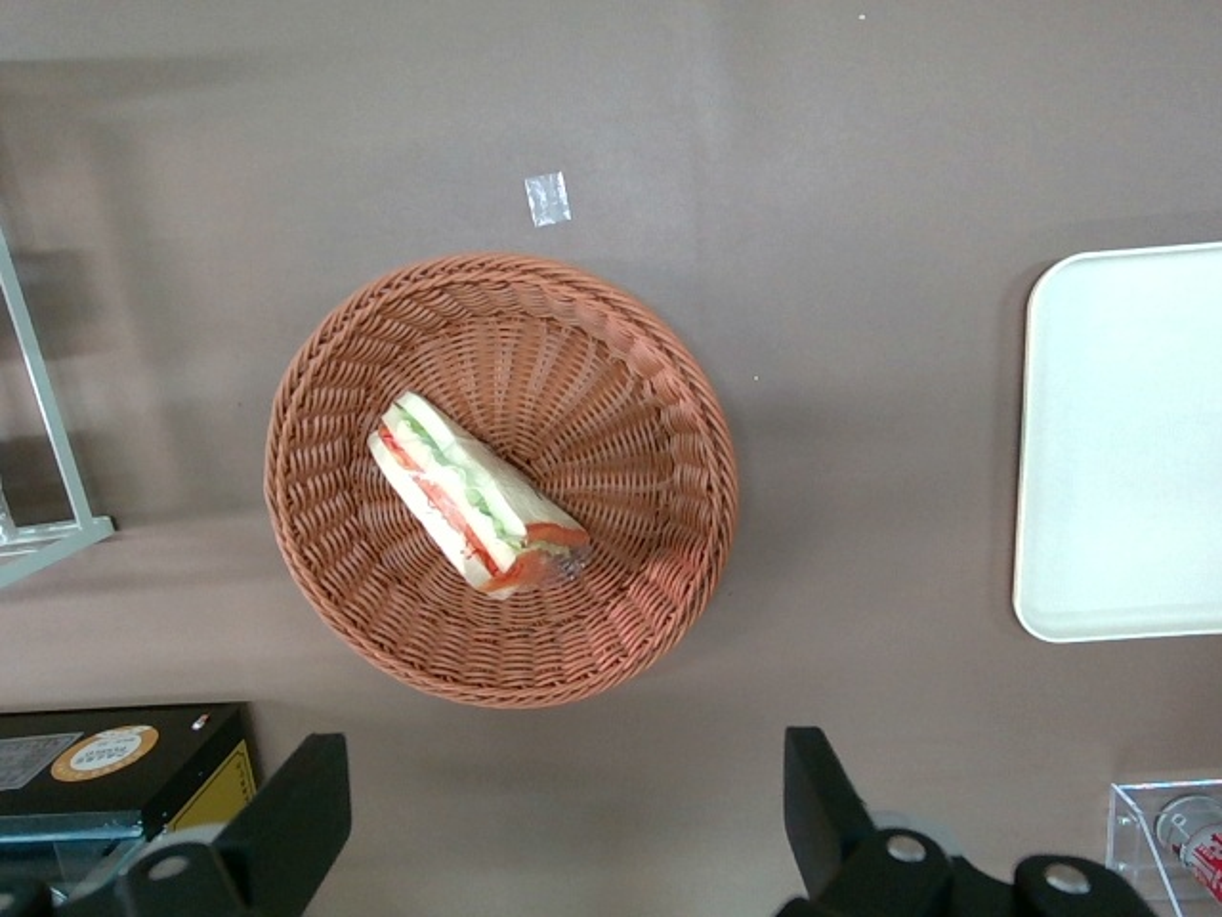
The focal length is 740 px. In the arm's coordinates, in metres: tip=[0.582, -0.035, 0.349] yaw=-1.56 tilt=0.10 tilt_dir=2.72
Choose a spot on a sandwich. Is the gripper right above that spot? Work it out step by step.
Sandwich: pixel (510, 543)
Spot straight below the gripper: (616, 419)
Error right in the picture ≈ -0.052 m
Error up in the picture ≈ -0.045 m
Picture right, in the arm's axes = (cos(yaw), sin(yaw)) = (cos(-1.56), sin(-1.56)) = (0.011, -1.000)
Picture up, in the arm's axes = (-sin(yaw), cos(yaw)) = (1.000, 0.011)
Move = error right * picture right + error up * picture up = -0.052 * (0.011, -1.000) + (-0.045) * (1.000, 0.011) = (-0.046, 0.052) m
New position = tip + move = (0.582, -0.035) + (-0.046, 0.052) = (0.536, 0.017) m
Length of the move = sqrt((-0.046)^2 + 0.052^2) = 0.069 m
Lined up (within 0.02 m)? 0.069 >= 0.02, so no
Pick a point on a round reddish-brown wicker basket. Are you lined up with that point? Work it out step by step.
Round reddish-brown wicker basket: pixel (527, 348)
Spot straight below the gripper: (616, 419)
Error right in the picture ≈ -0.057 m
Error up in the picture ≈ 0.047 m
Picture right, in the arm's axes = (cos(yaw), sin(yaw)) = (cos(-1.56), sin(-1.56)) = (0.011, -1.000)
Picture up, in the arm's axes = (-sin(yaw), cos(yaw)) = (1.000, 0.011)
Move = error right * picture right + error up * picture up = -0.057 * (0.011, -1.000) + 0.047 * (1.000, 0.011) = (0.046, 0.058) m
New position = tip + move = (0.582, -0.035) + (0.046, 0.058) = (0.628, 0.023) m
Length of the move = sqrt(0.046^2 + 0.058^2) = 0.074 m
Lined up (within 0.02 m)? 0.074 >= 0.02, so no
